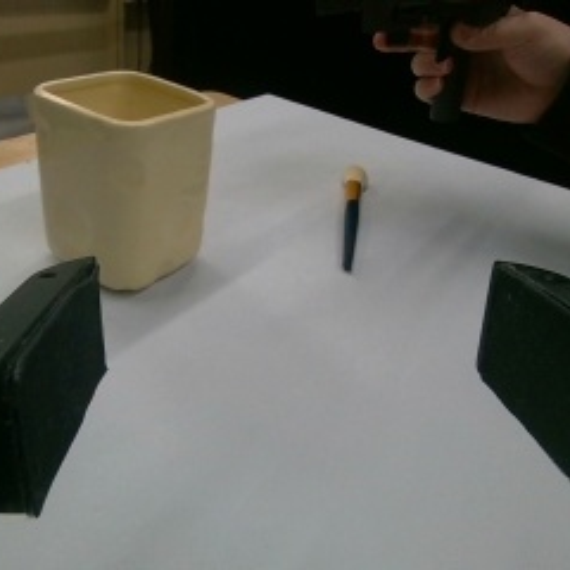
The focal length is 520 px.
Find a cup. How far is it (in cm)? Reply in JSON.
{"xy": [122, 124], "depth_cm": 25.8}
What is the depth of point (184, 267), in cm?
36.1
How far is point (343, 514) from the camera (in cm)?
22.2
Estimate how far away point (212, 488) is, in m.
0.225
